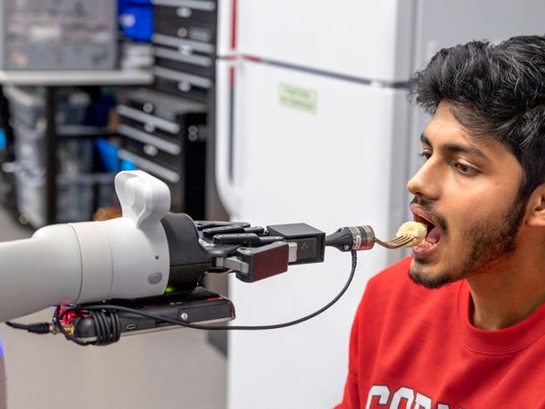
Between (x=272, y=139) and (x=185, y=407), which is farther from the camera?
(x=185, y=407)

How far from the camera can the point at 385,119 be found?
191 centimetres

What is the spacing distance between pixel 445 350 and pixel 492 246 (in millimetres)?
198

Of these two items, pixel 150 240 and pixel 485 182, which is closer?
pixel 150 240

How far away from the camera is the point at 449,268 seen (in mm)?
1204

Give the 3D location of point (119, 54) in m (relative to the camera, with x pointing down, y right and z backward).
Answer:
(-0.79, -0.80, -4.67)

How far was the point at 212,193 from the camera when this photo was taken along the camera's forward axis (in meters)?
3.36

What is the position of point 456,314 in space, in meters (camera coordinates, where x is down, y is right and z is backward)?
(0.17, 0.28, -1.32)

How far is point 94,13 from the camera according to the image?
4544mm

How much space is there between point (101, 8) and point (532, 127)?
3.72 metres

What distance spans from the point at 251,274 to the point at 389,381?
584 millimetres

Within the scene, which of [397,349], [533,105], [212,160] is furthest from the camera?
[212,160]

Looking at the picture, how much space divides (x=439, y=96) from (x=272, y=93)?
1095mm

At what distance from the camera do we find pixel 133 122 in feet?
14.0

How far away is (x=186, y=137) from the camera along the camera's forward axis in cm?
382

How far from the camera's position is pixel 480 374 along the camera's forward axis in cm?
123

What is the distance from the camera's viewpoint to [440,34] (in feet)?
6.24

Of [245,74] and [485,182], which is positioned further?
[245,74]

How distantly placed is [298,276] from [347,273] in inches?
8.7

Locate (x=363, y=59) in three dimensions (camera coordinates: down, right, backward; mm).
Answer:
(-322, 203, -1951)

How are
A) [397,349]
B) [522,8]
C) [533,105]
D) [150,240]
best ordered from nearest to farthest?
1. [150,240]
2. [533,105]
3. [397,349]
4. [522,8]

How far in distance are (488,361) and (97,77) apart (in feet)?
11.7

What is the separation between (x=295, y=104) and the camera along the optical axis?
2199 mm
